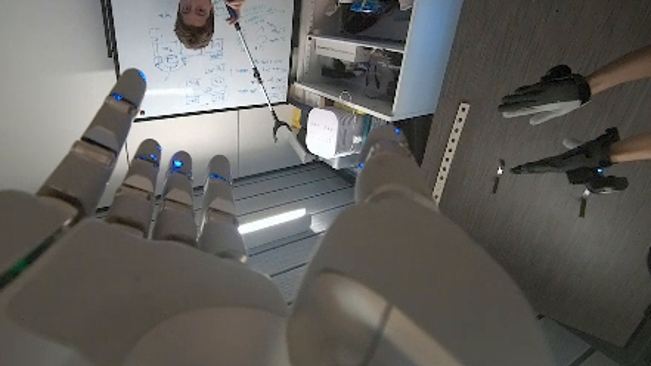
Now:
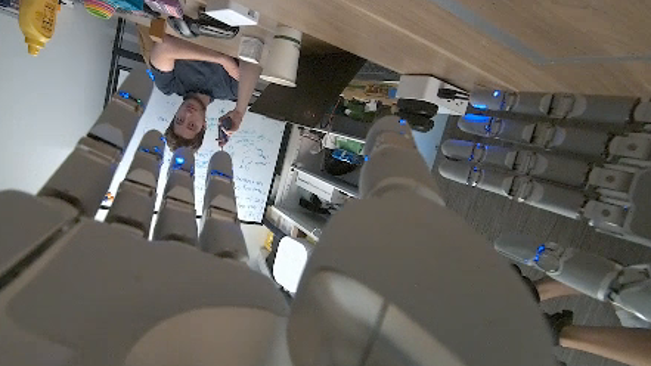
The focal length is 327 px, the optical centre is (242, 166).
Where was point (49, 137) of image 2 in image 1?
[60, 65]
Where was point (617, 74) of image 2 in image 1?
out of view
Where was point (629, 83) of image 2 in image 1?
out of view
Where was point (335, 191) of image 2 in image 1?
[359, 48]
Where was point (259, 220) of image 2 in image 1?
[283, 100]
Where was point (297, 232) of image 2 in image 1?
[324, 101]
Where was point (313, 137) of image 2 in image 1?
out of view
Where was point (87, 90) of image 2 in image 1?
[81, 4]
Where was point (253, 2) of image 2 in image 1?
out of view
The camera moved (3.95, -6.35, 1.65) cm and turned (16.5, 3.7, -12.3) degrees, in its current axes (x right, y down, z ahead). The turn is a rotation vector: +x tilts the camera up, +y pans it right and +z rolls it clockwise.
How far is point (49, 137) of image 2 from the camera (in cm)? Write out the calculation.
In image 1: (60, 65)
Lens distortion: small, but non-square pixels can throw off triangulation
Estimated depth ≈ 191.6 cm
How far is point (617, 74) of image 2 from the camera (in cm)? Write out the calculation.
In image 1: out of view, so can't triangulate
Estimated depth ≈ 40.9 cm
